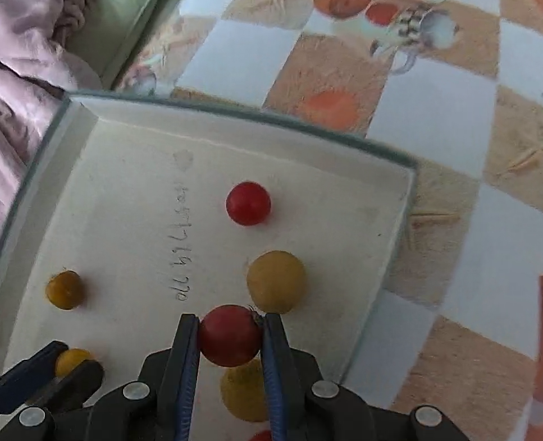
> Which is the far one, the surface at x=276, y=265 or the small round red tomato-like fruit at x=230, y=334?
The surface at x=276, y=265.
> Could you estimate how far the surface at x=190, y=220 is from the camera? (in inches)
Approximately 6.7 in.
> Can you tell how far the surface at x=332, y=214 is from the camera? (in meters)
Approximately 0.155 m.
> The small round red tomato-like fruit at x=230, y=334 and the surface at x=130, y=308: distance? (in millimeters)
Approximately 83 mm.
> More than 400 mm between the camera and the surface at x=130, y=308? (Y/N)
N.
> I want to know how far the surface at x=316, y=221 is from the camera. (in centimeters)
Approximately 15.5 cm.
